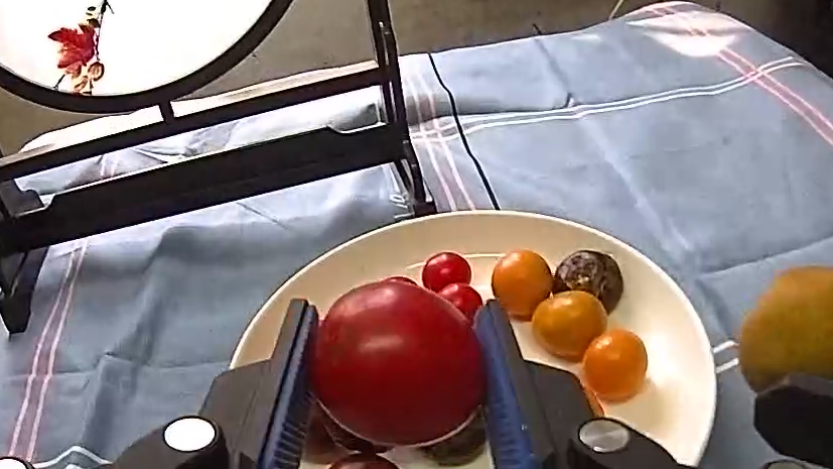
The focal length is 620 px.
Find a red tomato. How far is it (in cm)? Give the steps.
Position in the image: (394, 356)
Edge pixels: (313, 362), (480, 362)
Size in the image = 480 − 313 = 167 px
Actual size ≈ 2.9 cm
Distance = focal length × actual size ÷ size in the image = 620 × 2.9 ÷ 167 = 10.8 cm
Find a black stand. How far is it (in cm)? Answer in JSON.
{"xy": [25, 224], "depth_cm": 45.8}
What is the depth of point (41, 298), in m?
0.44
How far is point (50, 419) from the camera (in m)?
0.33
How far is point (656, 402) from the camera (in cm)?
28.5
